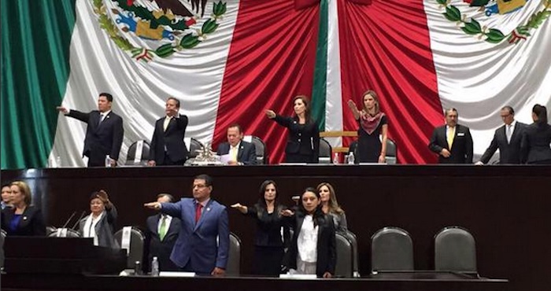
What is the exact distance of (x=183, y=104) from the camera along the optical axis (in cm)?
1172

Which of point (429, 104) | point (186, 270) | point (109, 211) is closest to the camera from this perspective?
point (186, 270)

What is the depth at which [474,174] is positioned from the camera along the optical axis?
26.5 feet

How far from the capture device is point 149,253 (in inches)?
300

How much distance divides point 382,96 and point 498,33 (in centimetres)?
180

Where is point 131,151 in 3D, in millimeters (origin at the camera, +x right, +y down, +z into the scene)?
(-1792, 74, 10102)

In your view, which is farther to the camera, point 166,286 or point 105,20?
point 105,20

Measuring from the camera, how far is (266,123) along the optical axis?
447 inches

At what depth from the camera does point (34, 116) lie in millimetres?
11758

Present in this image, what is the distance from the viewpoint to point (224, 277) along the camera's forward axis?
218 inches

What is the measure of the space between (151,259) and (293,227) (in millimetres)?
1480

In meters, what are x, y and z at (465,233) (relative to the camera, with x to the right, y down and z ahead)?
(1.83, 0.85, 7.80)

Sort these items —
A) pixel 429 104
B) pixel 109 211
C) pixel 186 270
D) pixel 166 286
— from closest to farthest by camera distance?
pixel 166 286 < pixel 186 270 < pixel 109 211 < pixel 429 104

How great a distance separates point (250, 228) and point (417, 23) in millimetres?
4487

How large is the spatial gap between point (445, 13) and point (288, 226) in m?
5.26

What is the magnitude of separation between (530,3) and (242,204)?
17.6ft

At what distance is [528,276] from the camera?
25.8 ft

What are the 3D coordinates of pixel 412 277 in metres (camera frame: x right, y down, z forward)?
(1.03, 0.99, 6.10)

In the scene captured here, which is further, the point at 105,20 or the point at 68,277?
the point at 105,20

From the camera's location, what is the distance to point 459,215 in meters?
8.05

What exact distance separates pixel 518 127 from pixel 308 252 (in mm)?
4130

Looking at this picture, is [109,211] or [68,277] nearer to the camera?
[68,277]

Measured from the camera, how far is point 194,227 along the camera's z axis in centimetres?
657
